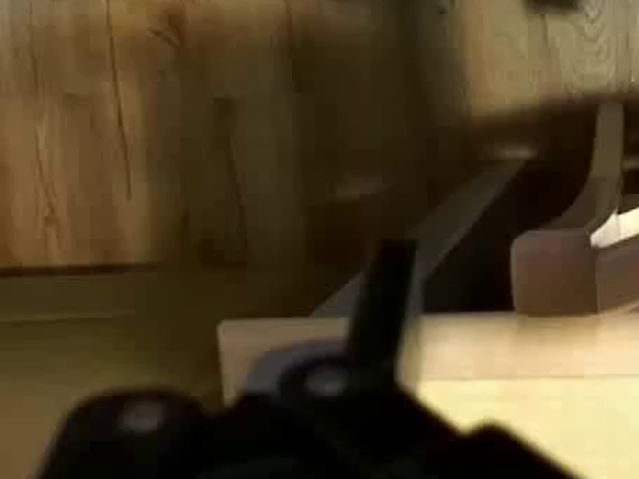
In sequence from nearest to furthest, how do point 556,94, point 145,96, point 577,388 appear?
point 577,388, point 556,94, point 145,96

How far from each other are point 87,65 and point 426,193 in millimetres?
468

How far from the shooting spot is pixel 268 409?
0.384 ft

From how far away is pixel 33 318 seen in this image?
112.1 cm

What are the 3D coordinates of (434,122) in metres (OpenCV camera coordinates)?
(0.142, -0.144, 1.262)

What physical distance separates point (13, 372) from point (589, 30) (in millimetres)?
722

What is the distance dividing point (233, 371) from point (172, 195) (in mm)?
864

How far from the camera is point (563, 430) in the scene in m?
0.488

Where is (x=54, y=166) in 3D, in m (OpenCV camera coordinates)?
(-0.338, -0.098, 1.425)

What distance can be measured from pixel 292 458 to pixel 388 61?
118.2 cm

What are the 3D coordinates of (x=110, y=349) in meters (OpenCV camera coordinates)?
(-0.179, 0.095, 0.965)

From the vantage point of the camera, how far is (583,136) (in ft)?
3.975

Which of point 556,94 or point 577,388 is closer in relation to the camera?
point 577,388

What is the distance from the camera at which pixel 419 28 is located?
1.250 m

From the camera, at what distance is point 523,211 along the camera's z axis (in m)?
1.085

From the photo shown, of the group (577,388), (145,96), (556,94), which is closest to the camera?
(577,388)

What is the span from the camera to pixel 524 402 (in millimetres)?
491

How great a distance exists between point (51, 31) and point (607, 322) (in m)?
1.071

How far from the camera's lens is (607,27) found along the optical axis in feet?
3.893

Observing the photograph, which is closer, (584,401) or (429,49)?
(584,401)

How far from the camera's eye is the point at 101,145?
139.9 cm

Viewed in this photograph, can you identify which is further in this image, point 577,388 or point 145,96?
point 145,96

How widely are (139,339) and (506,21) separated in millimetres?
572
